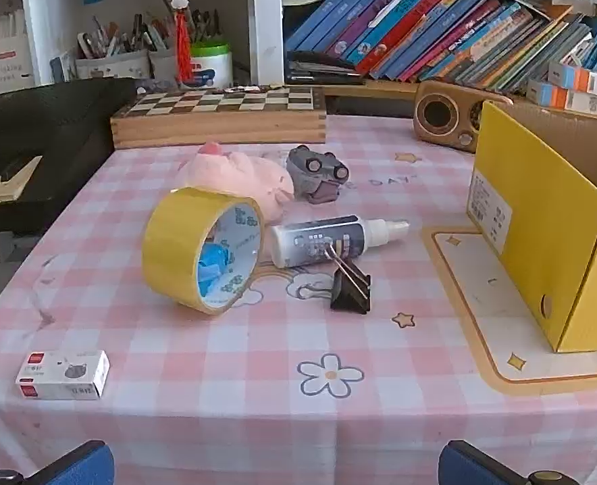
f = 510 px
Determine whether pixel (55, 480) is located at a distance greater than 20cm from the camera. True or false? False
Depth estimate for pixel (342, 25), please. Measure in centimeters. It's roughly 78.8cm from the lens.
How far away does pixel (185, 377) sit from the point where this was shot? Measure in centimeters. Around 29.4cm.
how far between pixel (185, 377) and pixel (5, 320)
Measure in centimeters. Just about 16.5cm.
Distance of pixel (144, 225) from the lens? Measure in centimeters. About 46.2cm from the camera.
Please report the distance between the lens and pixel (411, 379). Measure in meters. I'd estimate 0.295m.
